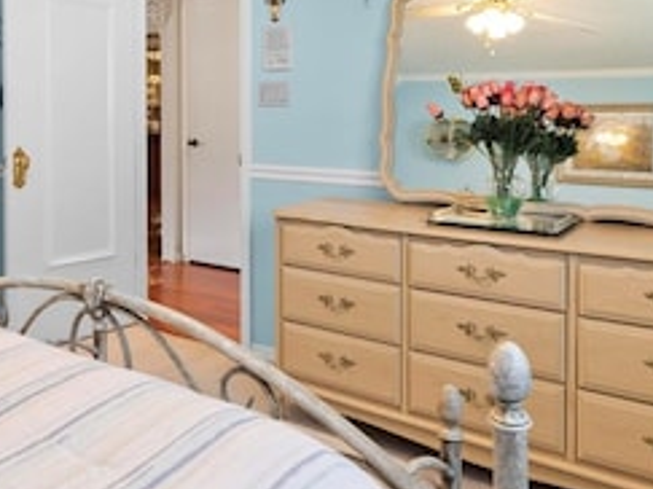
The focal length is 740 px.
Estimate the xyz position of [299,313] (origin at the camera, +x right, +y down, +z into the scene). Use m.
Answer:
(-0.12, 0.24, 2.82)

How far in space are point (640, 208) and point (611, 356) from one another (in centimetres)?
57

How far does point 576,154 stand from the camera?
2652mm

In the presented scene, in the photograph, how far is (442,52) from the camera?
2.89 metres

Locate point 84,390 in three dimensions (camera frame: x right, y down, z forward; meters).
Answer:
(-0.39, 0.23, 1.16)

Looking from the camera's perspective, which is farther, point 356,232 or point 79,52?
point 79,52

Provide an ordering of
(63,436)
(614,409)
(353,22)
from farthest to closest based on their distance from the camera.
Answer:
(353,22)
(614,409)
(63,436)

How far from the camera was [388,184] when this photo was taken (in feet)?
9.94

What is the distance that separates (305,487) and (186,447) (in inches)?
6.7

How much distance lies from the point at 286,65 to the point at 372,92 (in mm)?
459

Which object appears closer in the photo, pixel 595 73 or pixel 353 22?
pixel 595 73

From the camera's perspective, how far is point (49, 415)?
42.9 inches

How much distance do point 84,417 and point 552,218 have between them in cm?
188

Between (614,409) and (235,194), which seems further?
(235,194)

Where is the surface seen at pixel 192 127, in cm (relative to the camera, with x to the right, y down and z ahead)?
(-107, -93, 559)

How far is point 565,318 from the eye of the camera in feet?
7.64

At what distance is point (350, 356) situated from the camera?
2726 mm

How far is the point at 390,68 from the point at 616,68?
0.82m

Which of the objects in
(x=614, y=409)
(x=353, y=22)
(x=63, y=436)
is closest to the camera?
(x=63, y=436)

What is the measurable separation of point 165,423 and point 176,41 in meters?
4.89

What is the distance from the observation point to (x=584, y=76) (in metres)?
2.64

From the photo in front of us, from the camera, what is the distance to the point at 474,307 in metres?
2.46

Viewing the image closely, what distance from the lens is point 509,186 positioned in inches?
99.4
